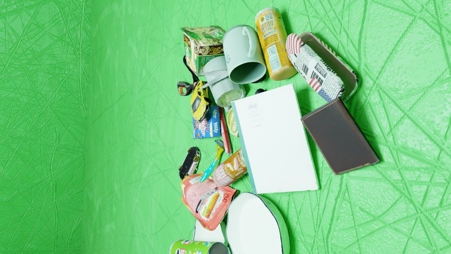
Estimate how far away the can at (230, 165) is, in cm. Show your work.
Opposite edges: (215, 182), (244, 159)
Physical size ≈ 9.3 cm
Size in pixels = √((244 − 215)² + (182 − 159)²) = 37 px
Focal length ≈ 320 px
Distance = focal length × physical size ÷ size in pixels = 320 × 9.3 ÷ 37 = 80.4 cm
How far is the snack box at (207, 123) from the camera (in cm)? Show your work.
Opposite edges: (211, 106), (211, 137)
Physical size ≈ 9.1 cm
Size in pixels = 137 − 106 = 31 px
Distance = focal length × physical size ÷ size in pixels = 320 × 9.1 ÷ 31 = 93.9 cm
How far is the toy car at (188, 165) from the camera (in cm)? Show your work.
Opposite edges: (197, 147), (181, 179)
Physical size ≈ 11.4 cm
Size in pixels = √((197 − 181)² + (179 − 147)²) = 36 px
Distance = focal length × physical size ÷ size in pixels = 320 × 11.4 ÷ 36 = 101.3 cm
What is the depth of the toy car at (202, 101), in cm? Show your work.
Opposite edges: (204, 81), (195, 119)
Physical size ≈ 10.6 cm
Size in pixels = √((204 − 195)² + (119 − 81)²) = 39 px
Distance = focal length × physical size ÷ size in pixels = 320 × 10.6 ÷ 39 = 87.0 cm
